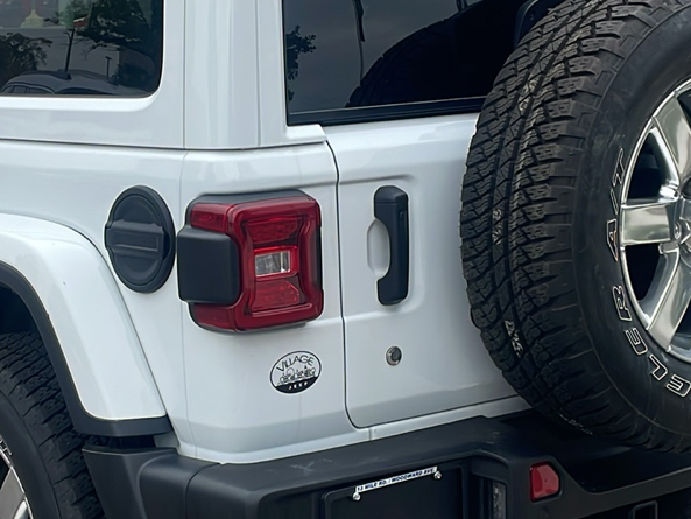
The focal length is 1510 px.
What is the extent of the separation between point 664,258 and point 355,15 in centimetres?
74

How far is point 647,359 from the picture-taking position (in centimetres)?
278

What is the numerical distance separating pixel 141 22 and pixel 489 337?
0.90 metres

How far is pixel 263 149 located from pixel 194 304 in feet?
1.01

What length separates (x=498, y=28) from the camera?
10.2 feet

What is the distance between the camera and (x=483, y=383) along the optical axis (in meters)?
3.05

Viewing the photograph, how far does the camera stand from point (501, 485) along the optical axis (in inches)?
113

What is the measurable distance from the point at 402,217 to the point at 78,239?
2.05ft

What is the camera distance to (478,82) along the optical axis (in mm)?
3072

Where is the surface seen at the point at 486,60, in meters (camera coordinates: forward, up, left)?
(3.09, 0.40, -0.28)

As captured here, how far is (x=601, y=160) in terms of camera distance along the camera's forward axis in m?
2.68

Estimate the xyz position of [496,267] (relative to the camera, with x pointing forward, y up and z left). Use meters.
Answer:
(2.76, -0.01, -0.27)

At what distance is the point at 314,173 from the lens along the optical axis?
2752mm

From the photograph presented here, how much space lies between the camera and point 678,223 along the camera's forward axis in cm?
291

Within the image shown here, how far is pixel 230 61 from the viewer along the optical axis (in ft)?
8.86

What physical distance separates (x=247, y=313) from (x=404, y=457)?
1.37 ft

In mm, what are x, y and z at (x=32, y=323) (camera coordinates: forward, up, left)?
(3259, -140, 685)

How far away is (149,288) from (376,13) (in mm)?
689
